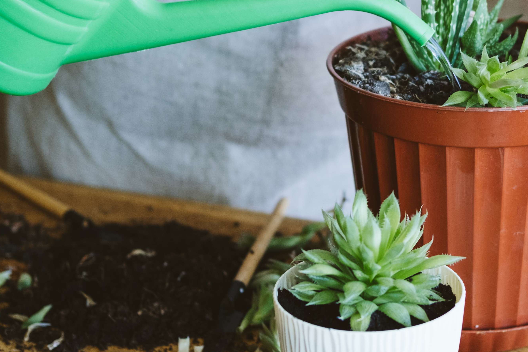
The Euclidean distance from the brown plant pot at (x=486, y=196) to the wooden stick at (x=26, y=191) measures 52 cm.
